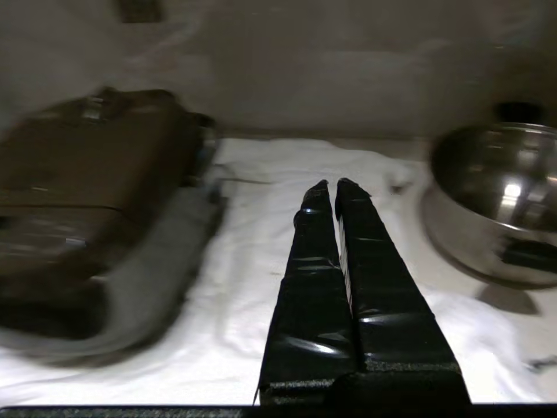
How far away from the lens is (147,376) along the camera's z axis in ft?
1.397

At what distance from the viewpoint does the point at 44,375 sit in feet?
1.465

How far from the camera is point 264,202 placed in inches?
24.40

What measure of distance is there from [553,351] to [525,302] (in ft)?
0.218

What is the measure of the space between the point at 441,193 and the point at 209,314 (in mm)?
327

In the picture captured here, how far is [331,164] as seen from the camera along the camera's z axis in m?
0.669

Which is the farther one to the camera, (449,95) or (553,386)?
(449,95)

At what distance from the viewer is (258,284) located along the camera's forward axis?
19.71 inches

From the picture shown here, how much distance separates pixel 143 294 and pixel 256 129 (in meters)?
0.467

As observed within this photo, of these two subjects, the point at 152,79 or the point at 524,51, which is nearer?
the point at 524,51

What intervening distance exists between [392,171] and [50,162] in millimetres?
491

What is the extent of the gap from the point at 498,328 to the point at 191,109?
691 mm

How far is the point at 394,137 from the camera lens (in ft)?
2.319

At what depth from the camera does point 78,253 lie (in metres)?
0.341

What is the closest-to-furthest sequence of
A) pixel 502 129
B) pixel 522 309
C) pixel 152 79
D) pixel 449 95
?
1. pixel 522 309
2. pixel 502 129
3. pixel 449 95
4. pixel 152 79

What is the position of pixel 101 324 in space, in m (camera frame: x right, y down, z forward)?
(-0.179, 0.118, 0.390)

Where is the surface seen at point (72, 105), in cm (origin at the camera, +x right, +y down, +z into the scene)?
(-28.6, -14.4, 53.8)

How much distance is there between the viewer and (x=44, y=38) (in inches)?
31.26

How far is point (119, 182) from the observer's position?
38.9 cm

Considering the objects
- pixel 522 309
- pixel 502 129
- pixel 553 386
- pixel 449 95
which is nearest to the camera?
pixel 553 386

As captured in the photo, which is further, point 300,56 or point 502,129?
point 300,56

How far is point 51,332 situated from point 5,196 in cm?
14.7

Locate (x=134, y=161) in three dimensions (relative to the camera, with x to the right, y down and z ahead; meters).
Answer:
(-0.154, -0.051, 0.412)
